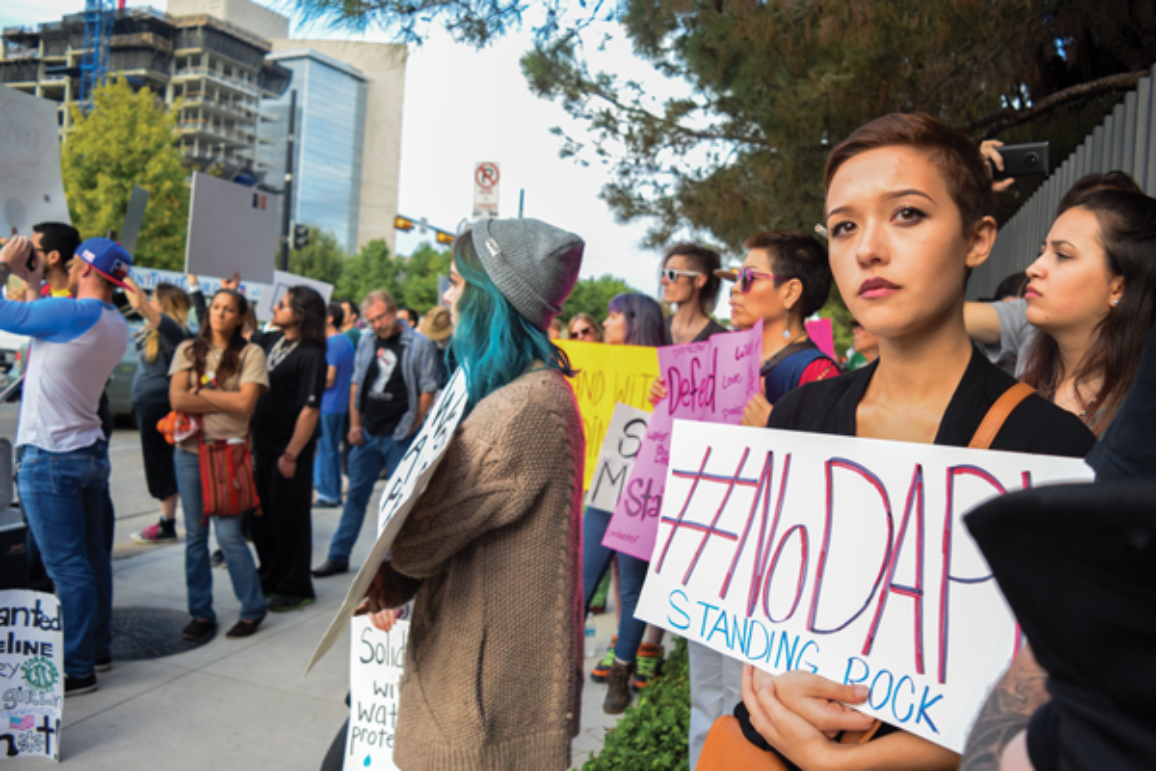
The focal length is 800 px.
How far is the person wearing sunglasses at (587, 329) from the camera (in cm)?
698.4
